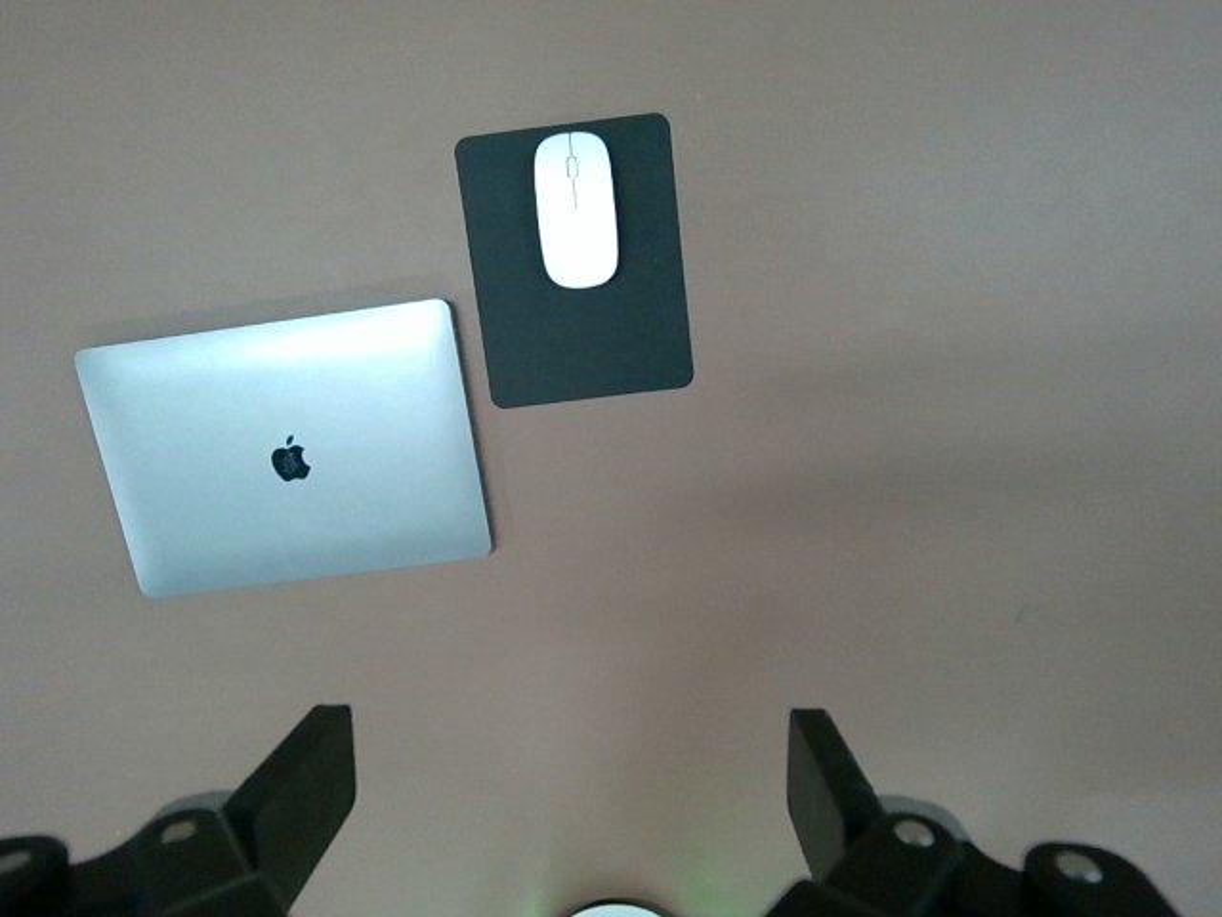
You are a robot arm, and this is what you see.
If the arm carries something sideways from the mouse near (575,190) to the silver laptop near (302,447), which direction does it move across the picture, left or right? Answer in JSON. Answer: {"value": "left"}
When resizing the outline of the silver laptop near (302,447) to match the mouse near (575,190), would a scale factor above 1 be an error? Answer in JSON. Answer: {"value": "yes"}
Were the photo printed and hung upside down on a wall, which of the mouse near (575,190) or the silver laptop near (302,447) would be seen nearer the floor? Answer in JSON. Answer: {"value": "the mouse"}
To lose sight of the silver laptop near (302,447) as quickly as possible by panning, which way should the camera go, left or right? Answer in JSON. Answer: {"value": "right"}
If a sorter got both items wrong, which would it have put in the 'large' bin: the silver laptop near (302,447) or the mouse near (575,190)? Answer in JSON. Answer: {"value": "the mouse"}
